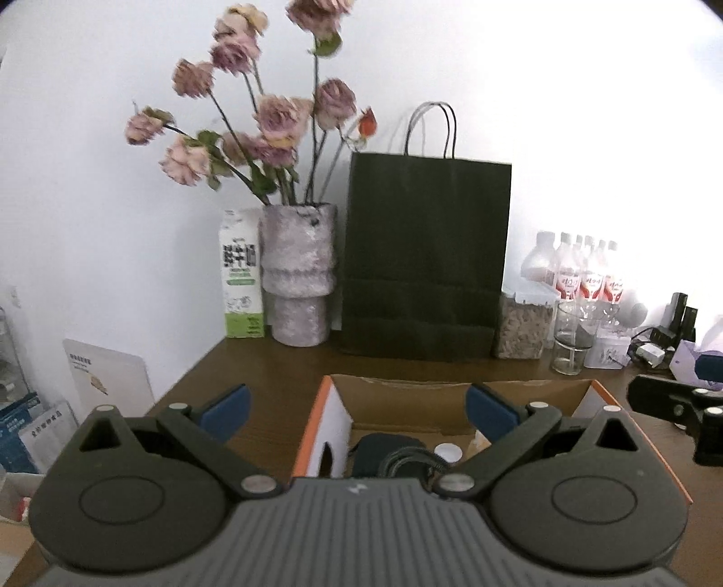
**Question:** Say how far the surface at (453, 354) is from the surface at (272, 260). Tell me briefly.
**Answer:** ~13.2 in

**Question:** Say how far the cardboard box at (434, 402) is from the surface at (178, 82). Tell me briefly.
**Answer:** ~22.3 in

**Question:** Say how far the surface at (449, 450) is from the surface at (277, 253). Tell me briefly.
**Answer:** ~15.1 in

